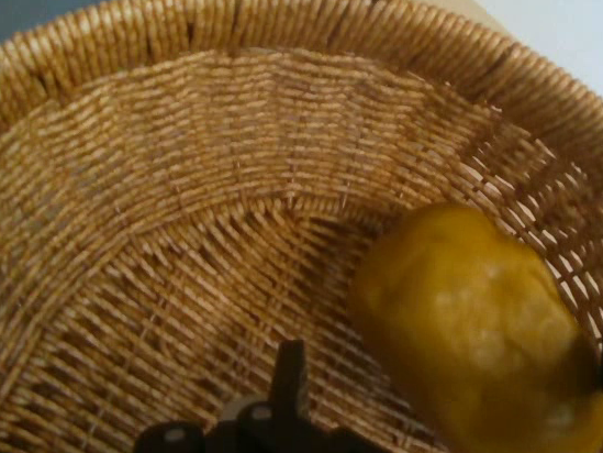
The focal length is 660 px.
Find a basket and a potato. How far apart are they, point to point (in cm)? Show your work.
Basket: pixel (163, 199), depth ≈ 22.1 cm
Potato: pixel (476, 331), depth ≈ 18.3 cm
Gap in the image plane ≈ 10.3 cm
Depth gap = 22.1 - 18.3 = 3.8 cm
Distance = √(gap in the image plane² + depth gap²) = √(10.3² + 3.8²) = 11.0 cm
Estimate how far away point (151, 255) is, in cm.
22.2
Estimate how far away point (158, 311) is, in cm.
22.0
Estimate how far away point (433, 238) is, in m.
0.195
